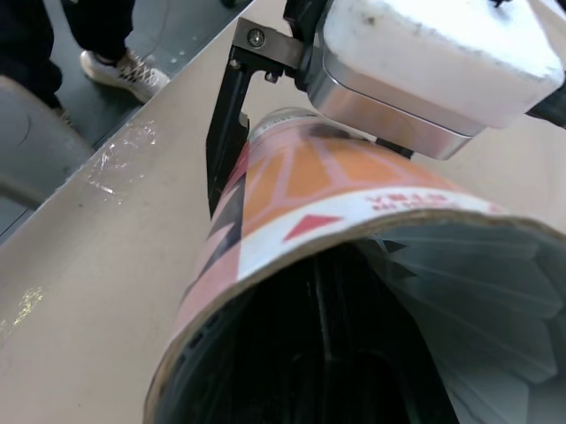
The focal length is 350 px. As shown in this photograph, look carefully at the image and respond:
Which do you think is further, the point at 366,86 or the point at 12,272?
the point at 12,272

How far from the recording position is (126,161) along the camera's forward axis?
18.8 centimetres

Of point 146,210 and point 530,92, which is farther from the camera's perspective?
point 146,210

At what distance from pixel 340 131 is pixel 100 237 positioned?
140mm

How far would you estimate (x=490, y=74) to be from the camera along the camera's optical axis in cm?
6.4

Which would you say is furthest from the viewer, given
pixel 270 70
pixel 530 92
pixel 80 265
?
pixel 80 265

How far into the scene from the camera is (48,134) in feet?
1.086

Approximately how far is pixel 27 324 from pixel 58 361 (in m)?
0.022

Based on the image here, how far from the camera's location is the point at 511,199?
27.0cm

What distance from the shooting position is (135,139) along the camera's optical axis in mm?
193

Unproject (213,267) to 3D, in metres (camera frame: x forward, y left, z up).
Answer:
(0.050, 0.011, -0.007)

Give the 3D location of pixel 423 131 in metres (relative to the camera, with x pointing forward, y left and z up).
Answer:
(0.079, -0.031, 0.020)

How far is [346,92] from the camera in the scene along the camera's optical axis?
73 millimetres

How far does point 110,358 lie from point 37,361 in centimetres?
2.9

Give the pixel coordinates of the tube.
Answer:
[301,189]

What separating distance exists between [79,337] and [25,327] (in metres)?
0.023

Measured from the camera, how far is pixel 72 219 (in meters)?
0.170

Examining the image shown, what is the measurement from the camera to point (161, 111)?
0.203 metres
